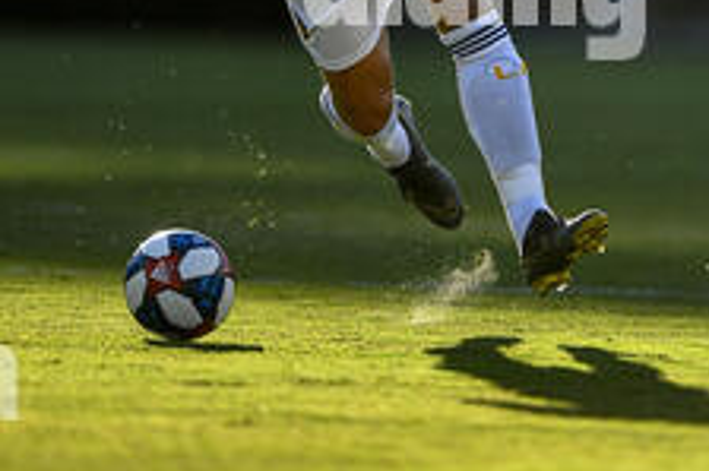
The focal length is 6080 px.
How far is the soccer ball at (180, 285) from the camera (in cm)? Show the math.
Opposite edges: (179, 227), (179, 342)
True size ≈ 26.1 cm
Size in the image = 342 − 227 = 115 px
Distance from the camera = focal length × true size ÷ size in the image = 6080 × 26.1 ÷ 115 = 1379.9 cm
